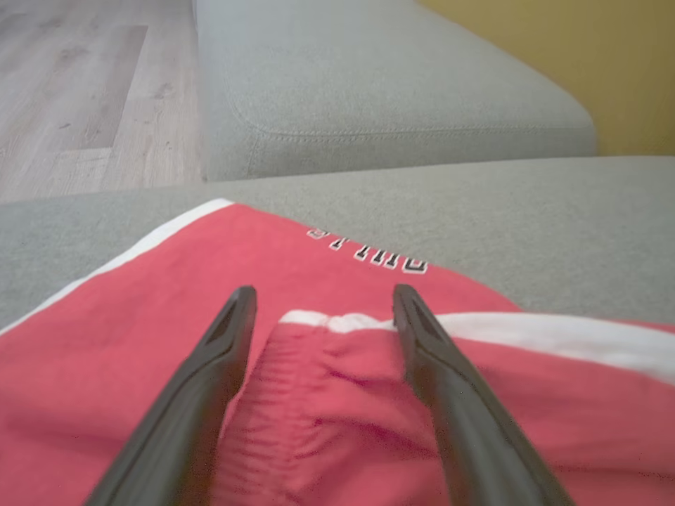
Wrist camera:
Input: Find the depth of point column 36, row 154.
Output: 83.5 cm
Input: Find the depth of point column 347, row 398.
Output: 8.2 cm
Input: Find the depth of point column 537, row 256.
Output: 19.8 cm
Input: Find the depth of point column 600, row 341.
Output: 10.1 cm
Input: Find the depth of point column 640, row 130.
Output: 51.9 cm
